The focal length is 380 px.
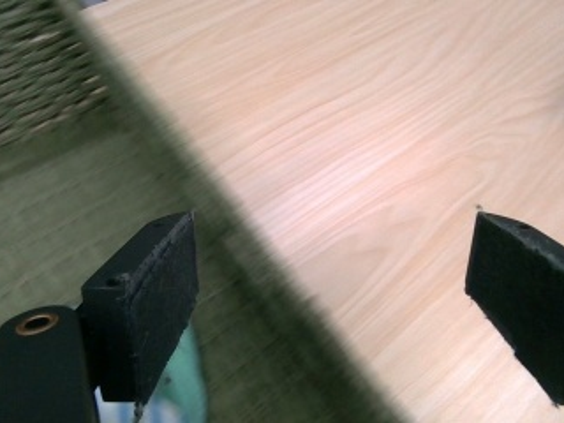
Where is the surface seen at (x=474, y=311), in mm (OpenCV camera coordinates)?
(133, 68, 256)

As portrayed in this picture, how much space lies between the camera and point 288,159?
30.7cm

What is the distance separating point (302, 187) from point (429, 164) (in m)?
0.109

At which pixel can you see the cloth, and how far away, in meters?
(185, 388), 0.206 meters

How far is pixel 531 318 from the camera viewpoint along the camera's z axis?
2.96 inches

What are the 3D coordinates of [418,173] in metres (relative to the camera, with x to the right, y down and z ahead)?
(0.111, -0.031, 0.306)

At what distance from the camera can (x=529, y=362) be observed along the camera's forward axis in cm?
7.6

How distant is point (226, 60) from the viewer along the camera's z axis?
35.6cm

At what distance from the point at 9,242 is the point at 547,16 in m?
0.560

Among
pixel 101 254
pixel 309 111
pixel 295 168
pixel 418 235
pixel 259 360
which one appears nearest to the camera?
pixel 259 360

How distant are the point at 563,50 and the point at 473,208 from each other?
0.806 feet

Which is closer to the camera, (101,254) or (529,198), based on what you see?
(101,254)

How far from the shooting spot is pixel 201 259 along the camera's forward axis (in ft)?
0.852

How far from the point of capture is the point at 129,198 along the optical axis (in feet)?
0.917

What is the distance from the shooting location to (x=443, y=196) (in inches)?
11.71

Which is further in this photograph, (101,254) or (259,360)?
(101,254)

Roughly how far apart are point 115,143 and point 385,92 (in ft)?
0.772

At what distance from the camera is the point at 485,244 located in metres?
0.090
